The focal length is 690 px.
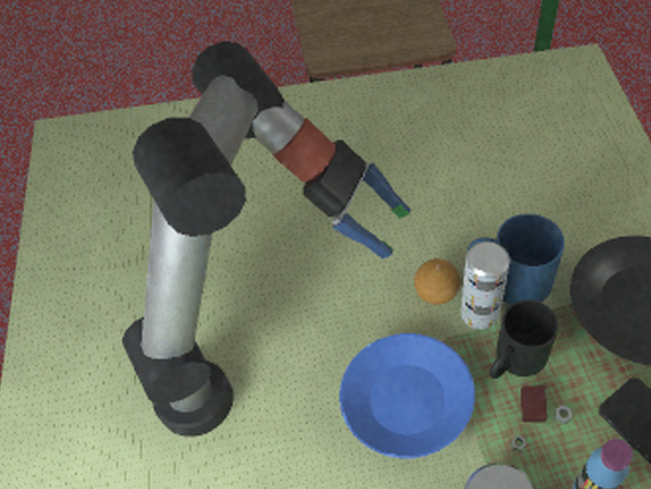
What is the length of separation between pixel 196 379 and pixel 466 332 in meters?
0.354

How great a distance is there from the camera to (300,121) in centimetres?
77.0

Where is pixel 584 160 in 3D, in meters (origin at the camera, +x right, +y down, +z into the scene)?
(0.411, -0.135, 1.062)

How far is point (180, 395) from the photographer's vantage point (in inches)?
30.96

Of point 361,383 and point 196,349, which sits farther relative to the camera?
point 361,383

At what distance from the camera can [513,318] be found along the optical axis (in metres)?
0.862

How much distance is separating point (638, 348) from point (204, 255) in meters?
0.564

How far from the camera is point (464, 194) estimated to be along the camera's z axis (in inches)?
41.22

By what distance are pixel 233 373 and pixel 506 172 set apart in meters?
0.513

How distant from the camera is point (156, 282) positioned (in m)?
0.681

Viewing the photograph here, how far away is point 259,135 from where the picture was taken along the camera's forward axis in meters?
0.766

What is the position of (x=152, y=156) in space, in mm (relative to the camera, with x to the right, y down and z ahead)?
(-140, -72, 601)

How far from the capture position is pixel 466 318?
89.7 centimetres

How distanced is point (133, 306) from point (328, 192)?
1.212ft

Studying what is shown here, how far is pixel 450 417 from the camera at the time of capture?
0.826 meters

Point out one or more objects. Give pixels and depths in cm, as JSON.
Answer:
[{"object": "mug", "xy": [531, 249], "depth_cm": 94.6}, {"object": "plate", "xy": [407, 395], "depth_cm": 85.8}]
